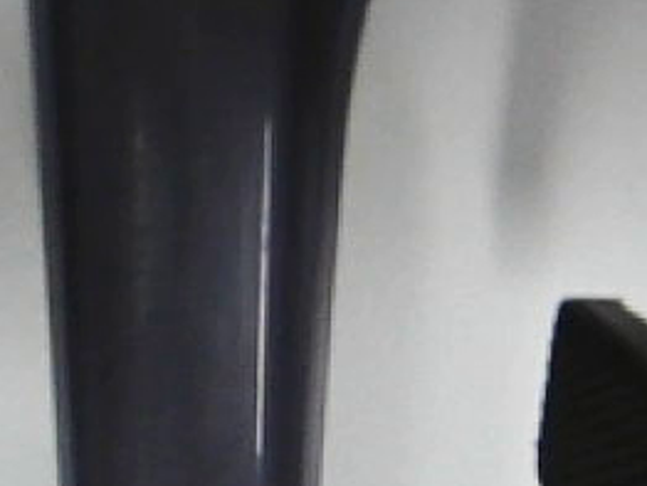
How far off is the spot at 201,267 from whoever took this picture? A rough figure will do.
17 centimeters
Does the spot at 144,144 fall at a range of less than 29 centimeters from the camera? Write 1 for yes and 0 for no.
1
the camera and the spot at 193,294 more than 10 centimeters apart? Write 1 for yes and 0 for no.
1
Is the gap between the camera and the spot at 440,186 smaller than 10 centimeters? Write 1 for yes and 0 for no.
0
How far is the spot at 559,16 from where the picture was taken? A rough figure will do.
16 centimeters
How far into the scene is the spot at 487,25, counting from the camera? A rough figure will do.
16 centimeters
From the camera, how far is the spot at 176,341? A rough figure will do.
17 centimeters
